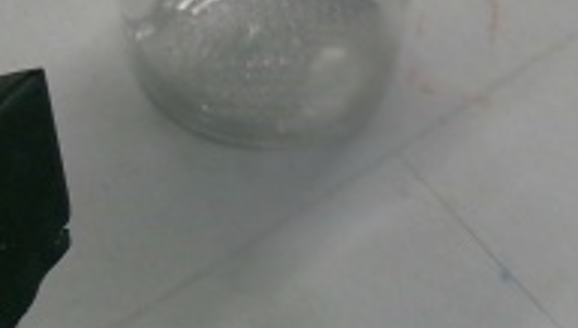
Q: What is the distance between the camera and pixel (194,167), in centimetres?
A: 16.7 cm
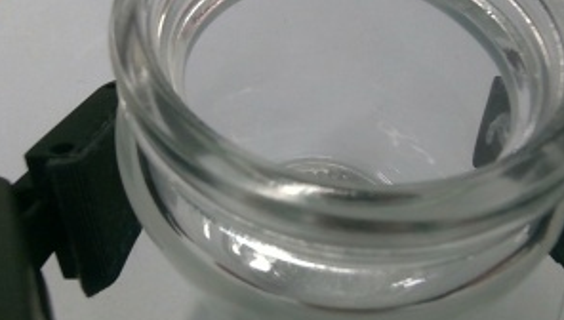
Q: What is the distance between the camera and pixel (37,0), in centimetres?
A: 22.3 cm
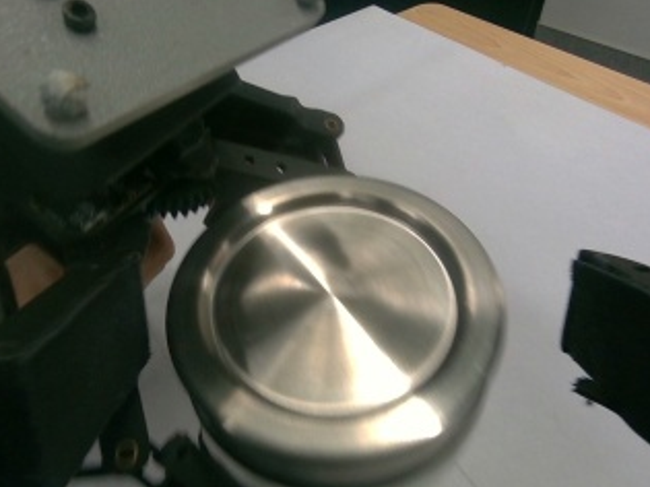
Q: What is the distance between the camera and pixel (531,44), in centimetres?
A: 51.2 cm
